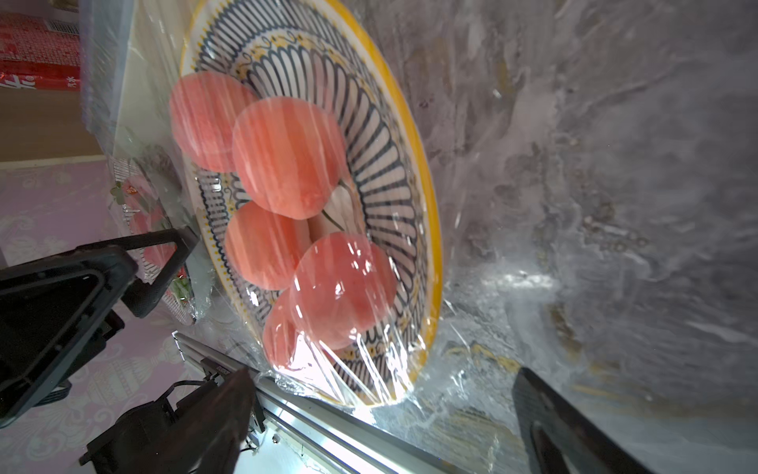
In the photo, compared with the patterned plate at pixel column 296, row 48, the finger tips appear lower.
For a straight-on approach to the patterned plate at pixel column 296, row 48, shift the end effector 1.6 in to the left and 4.1 in up.
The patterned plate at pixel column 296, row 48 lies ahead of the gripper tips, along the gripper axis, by 3.5 in.
